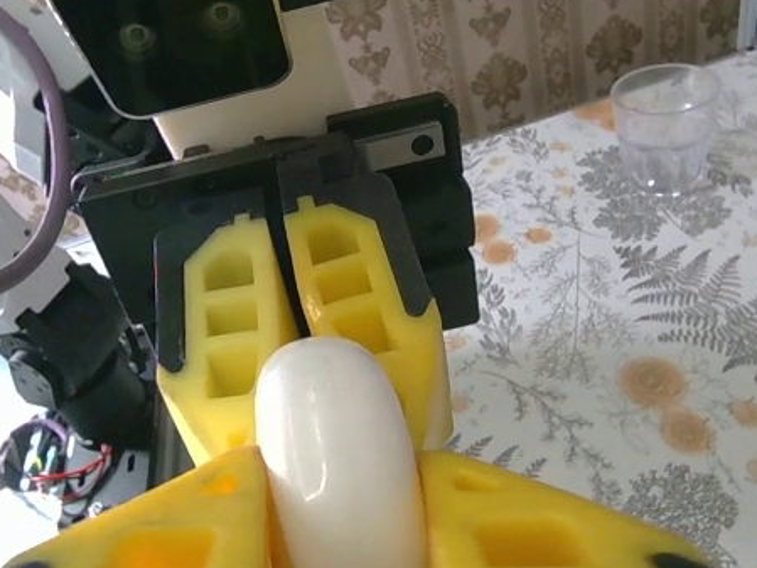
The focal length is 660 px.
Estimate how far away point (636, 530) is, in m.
0.067
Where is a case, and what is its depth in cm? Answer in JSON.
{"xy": [338, 481], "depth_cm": 7.5}
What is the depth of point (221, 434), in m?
0.118
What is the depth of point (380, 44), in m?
0.732
